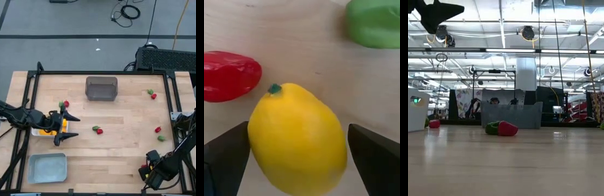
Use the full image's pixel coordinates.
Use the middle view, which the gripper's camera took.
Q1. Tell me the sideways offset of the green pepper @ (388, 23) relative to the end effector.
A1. Right: 3.6cm

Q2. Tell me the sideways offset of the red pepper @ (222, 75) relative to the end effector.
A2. Left: 4.1cm

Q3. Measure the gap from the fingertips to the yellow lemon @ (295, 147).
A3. 3.5cm

